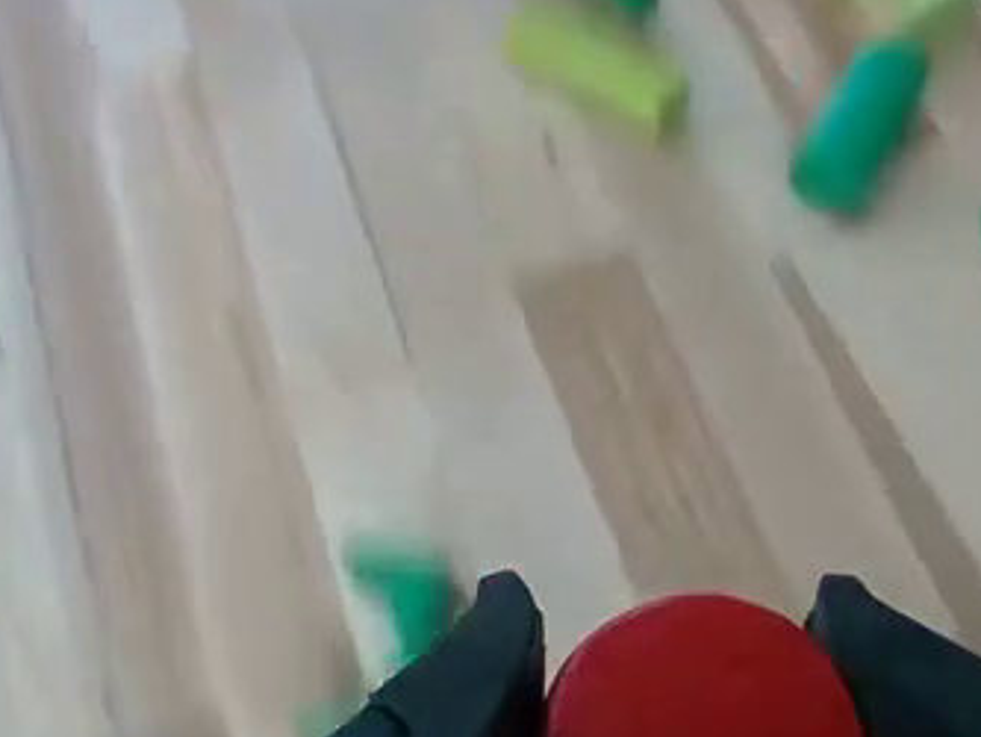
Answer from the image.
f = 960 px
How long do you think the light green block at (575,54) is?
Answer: 3.0 inches
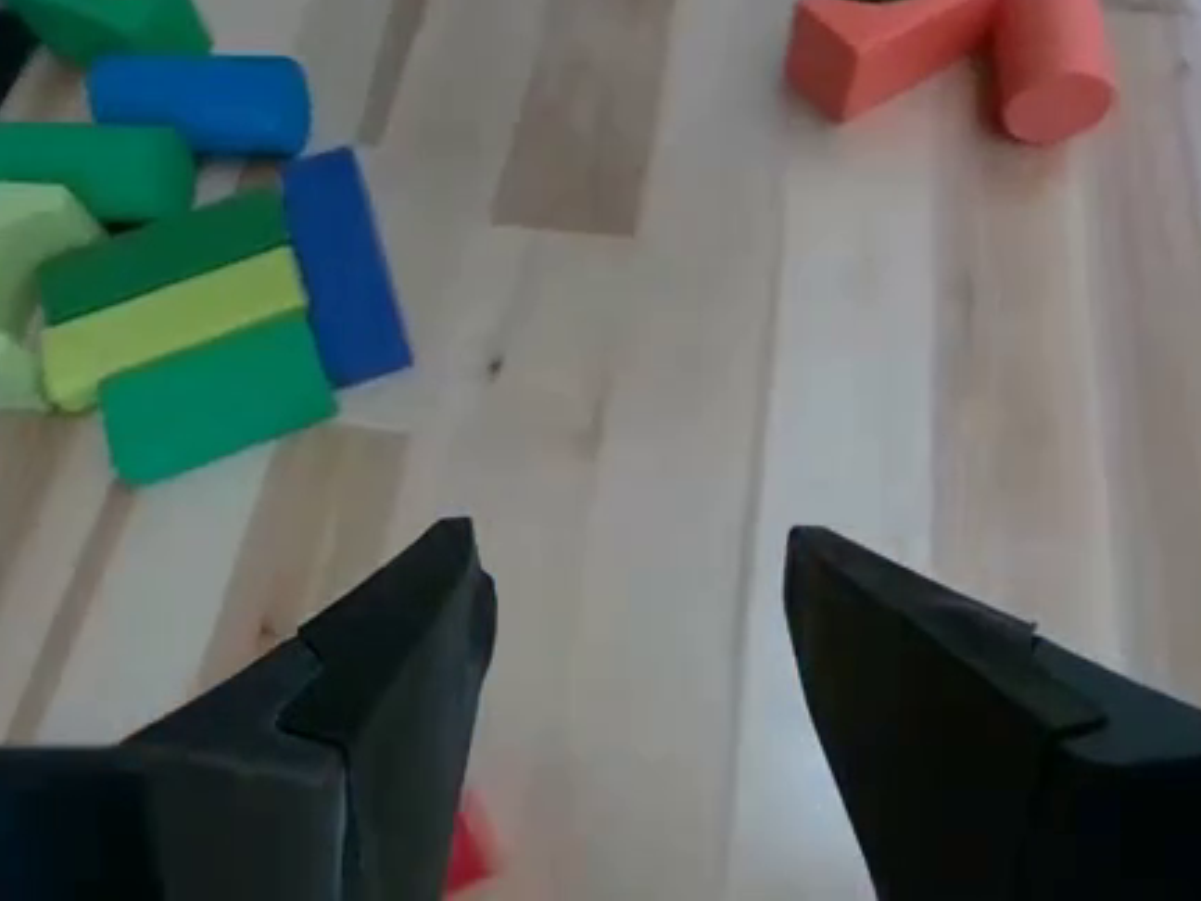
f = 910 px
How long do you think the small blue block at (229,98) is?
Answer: 2.7 inches
